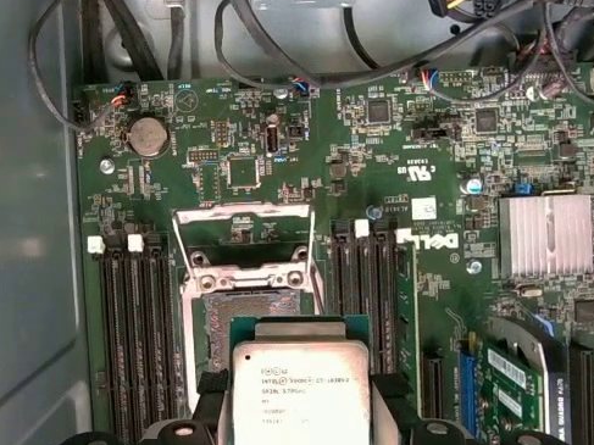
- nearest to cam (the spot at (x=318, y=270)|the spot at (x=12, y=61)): the spot at (x=12, y=61)
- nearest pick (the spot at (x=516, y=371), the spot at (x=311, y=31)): the spot at (x=516, y=371)
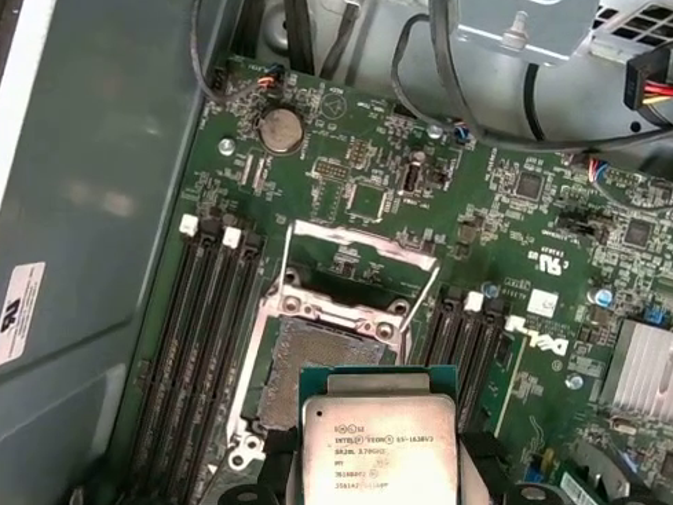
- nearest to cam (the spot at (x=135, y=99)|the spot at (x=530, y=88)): the spot at (x=135, y=99)
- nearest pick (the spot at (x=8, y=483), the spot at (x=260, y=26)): the spot at (x=8, y=483)
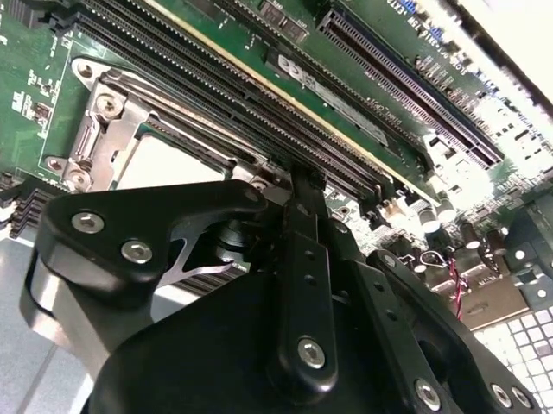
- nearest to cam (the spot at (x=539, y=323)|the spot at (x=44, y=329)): the spot at (x=44, y=329)
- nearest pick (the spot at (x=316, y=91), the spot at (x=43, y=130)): the spot at (x=316, y=91)
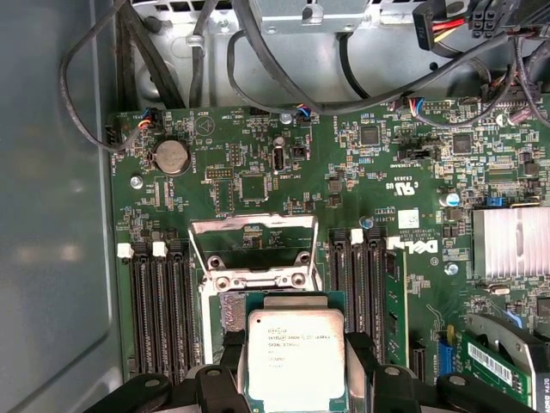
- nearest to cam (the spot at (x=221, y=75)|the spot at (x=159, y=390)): the spot at (x=159, y=390)
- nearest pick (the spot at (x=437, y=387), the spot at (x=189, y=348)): the spot at (x=437, y=387)
